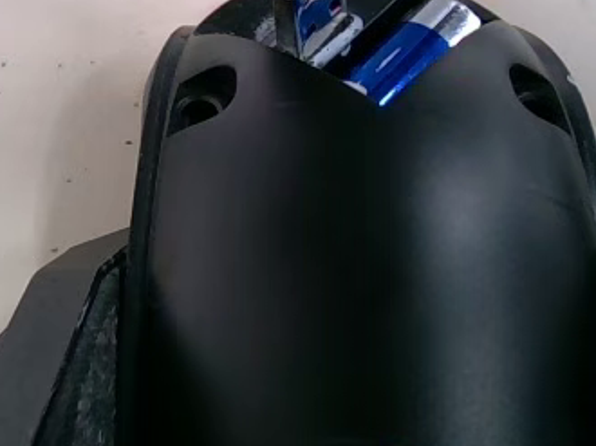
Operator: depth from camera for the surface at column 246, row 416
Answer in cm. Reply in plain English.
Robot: It's roughly 7.2 centimeters from the lens.
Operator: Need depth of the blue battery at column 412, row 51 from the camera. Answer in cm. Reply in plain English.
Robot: Roughly 9.1 centimeters.
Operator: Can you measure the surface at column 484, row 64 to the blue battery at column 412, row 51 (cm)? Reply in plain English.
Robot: Straight line: 1.0 centimeters.
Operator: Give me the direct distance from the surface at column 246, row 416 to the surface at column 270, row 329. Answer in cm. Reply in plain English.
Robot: Close to 0.9 centimeters.
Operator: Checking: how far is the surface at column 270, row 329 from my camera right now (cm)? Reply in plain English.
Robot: Depth: 7.5 centimeters.
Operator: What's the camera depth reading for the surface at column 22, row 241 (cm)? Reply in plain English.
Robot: Close to 10.2 centimeters.
